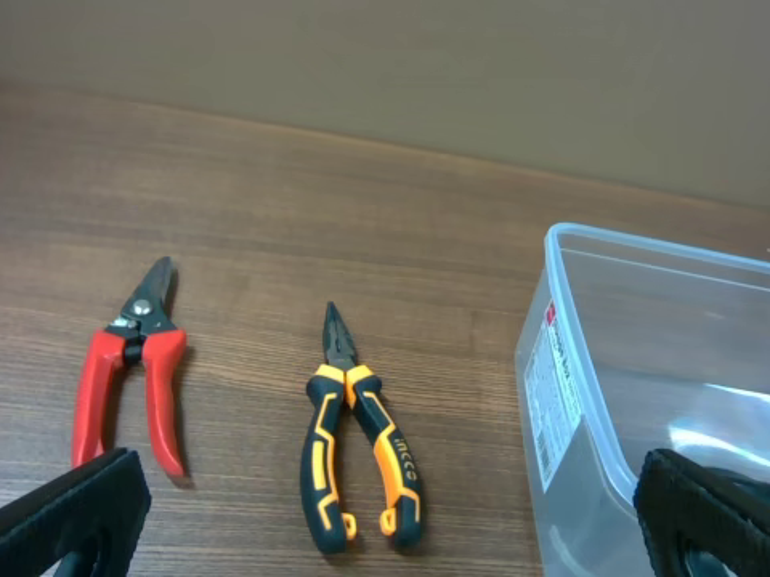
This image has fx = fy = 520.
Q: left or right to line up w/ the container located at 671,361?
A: Right
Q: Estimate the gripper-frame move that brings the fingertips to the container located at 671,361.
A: 18.8 cm right, then 12.7 cm down, then 22.6 cm forward
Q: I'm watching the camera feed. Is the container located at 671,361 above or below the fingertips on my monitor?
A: Above
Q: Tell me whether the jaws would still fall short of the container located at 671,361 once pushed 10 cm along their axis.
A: Yes
